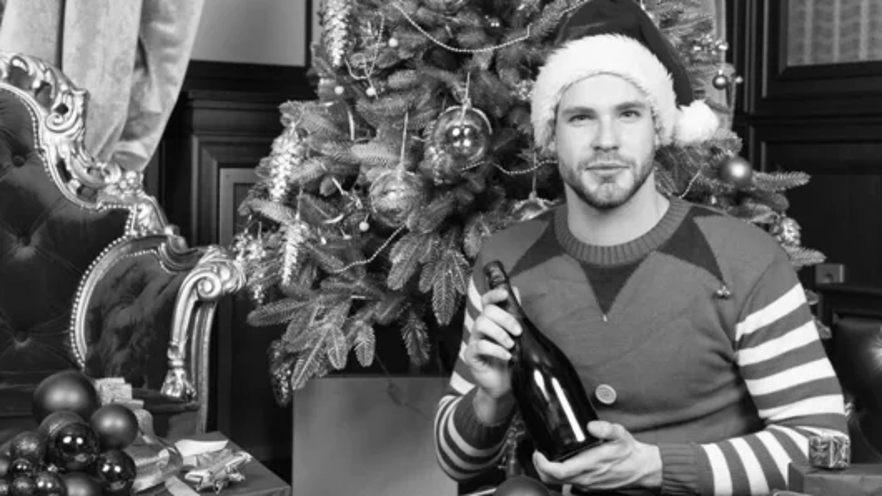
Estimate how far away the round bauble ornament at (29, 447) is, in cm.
139.6
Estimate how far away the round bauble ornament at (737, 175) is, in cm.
264.6
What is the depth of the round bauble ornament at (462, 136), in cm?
234.2
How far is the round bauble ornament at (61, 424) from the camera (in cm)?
142.7
